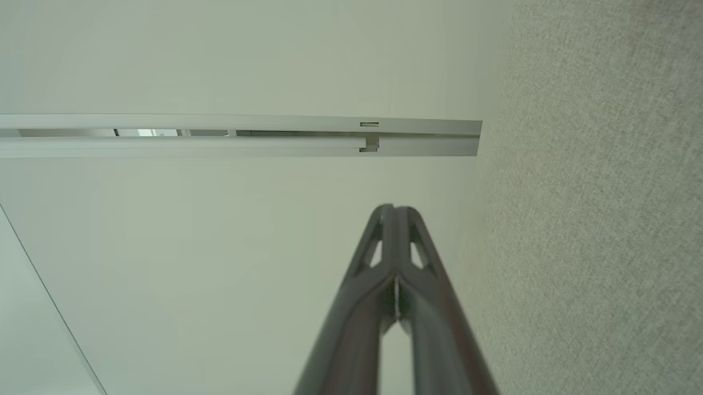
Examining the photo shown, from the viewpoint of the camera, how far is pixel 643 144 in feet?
0.550

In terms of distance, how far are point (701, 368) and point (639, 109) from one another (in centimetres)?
11.1

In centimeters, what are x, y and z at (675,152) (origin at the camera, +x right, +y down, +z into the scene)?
(13.3, -1.8, 15.0)

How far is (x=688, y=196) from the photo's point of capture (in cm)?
14.5

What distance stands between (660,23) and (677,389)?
0.156 metres

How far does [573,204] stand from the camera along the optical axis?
0.228m

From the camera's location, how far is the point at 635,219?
0.572 feet

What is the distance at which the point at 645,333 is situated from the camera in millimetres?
170

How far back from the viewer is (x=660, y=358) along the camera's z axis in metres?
0.162

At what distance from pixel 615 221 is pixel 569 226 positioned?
43 mm

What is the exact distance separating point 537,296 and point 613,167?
0.397ft

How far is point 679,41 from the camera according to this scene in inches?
5.74

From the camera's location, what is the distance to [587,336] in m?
0.215

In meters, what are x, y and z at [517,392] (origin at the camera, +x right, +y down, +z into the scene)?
(0.135, 0.159, 0.316)

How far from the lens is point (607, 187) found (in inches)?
7.67

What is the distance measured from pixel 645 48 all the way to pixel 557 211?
0.366 feet

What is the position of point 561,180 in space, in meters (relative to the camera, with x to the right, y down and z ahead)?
(0.133, -0.011, 0.239)
